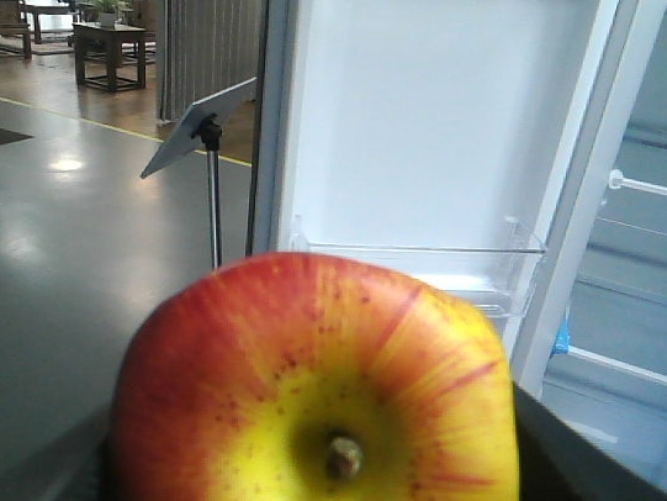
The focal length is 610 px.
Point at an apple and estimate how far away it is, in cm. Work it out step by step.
Position in the image: (313, 423)
Opposite edges: (112, 418), (513, 418)
Size in the image = 513 − 112 = 401 px
Actual size ≈ 6.1 cm
Distance = focal length × actual size ÷ size in the image = 610 × 6.1 ÷ 401 = 9.3 cm
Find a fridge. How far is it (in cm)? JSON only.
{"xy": [472, 142], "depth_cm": 66.4}
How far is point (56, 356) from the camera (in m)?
2.295
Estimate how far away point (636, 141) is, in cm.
115.7
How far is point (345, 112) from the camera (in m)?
0.623
